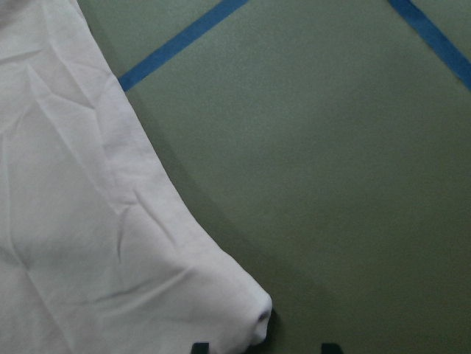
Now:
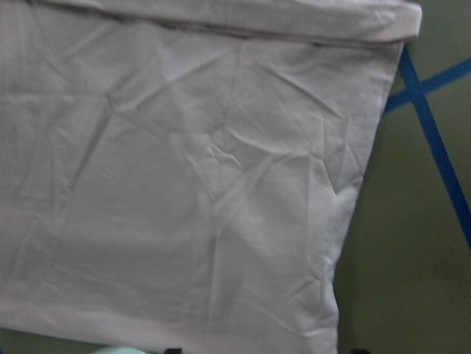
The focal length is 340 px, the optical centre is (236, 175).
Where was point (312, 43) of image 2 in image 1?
out of view
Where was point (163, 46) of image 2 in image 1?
out of view
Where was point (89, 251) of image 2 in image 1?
out of view
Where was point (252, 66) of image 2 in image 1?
out of view
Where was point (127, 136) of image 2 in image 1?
out of view
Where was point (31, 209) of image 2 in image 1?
out of view
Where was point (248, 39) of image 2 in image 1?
out of view
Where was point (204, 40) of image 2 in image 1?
out of view
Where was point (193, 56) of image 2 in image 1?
out of view
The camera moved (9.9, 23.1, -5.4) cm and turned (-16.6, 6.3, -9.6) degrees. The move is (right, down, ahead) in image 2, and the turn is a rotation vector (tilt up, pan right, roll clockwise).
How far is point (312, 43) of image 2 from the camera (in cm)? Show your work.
Same point in image 1: out of view, so can't triangulate
Depth by eye ≈ 24.6 cm
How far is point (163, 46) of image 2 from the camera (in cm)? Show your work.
Same point in image 1: out of view, so can't triangulate
Depth by eye ≈ 24.9 cm
